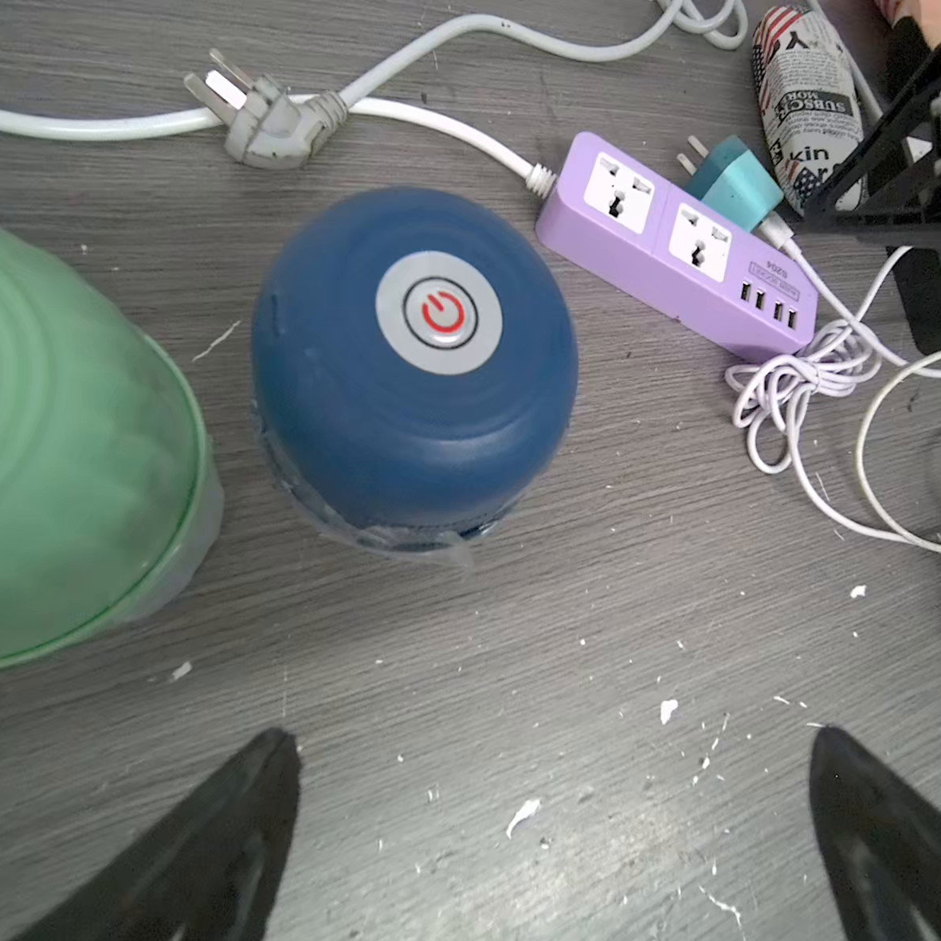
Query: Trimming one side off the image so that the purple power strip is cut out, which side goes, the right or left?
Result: Right.
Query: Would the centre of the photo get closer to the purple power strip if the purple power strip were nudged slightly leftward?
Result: Yes.
